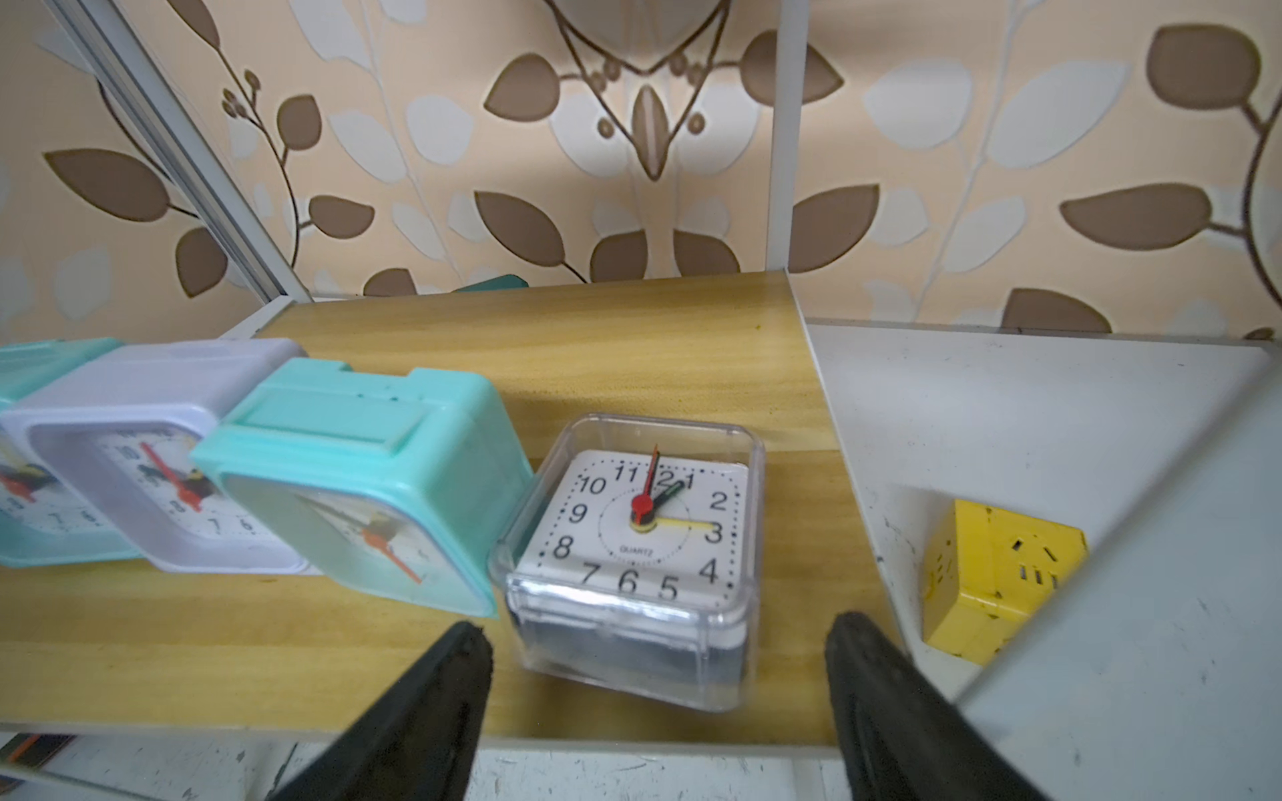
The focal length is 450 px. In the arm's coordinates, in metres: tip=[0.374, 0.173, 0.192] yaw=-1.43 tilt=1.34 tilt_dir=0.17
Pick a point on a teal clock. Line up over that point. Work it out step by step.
Teal clock: pixel (380, 468)
Spot straight below the gripper: (657, 659)
Gap right in the image: about -0.049 m
Gap up in the image: about 0.016 m
Image right, in the arm's axes = (cos(yaw), sin(yaw)) = (cos(-1.43), sin(-1.43)) = (0.140, -0.990)
Image up, in the arm's axes = (-sin(yaw), cos(yaw)) = (0.990, 0.140)
Move = gap right * image right + gap up * image up = -0.049 * (0.140, -0.990) + 0.016 * (0.990, 0.140) = (0.009, 0.051) m
Goal = tip + move = (0.374, 0.173) + (0.009, 0.051) = (0.383, 0.224) m
Length of the move = sqrt(0.009^2 + 0.051^2) = 0.052 m
Lined up to begin with (within 0.02 m)? 0.052 >= 0.02, so no
